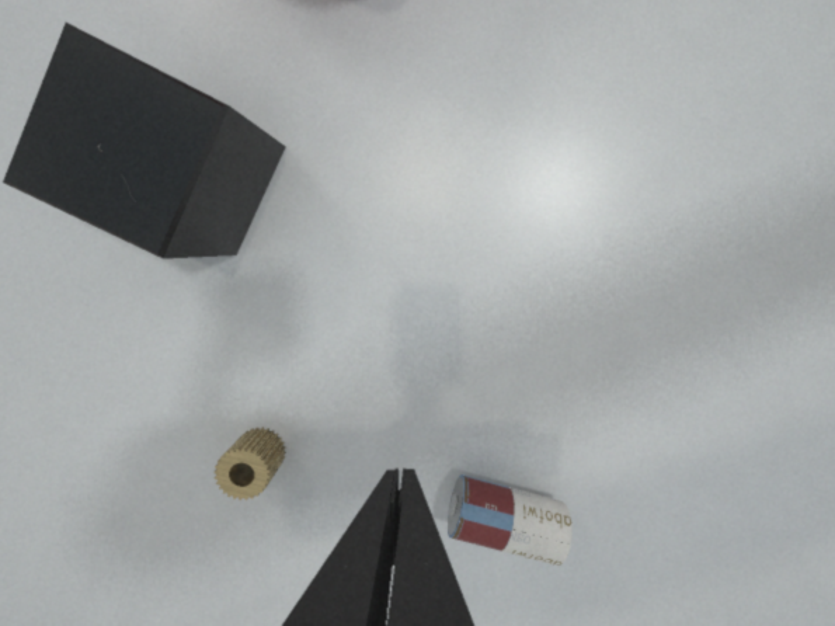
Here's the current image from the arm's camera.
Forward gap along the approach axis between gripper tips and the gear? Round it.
6 centimeters.

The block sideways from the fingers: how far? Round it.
Left by 8 centimeters.

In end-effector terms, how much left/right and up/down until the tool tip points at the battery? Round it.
Right by 4 centimeters, then down by 5 centimeters.

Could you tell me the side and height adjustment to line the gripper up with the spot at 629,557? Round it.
Right by 11 centimeters, then down by 9 centimeters.

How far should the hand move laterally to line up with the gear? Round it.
Left by 7 centimeters.

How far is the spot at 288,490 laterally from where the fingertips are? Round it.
Left by 6 centimeters.

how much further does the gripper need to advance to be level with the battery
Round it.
6 centimeters.

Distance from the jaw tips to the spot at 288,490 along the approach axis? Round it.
8 centimeters.

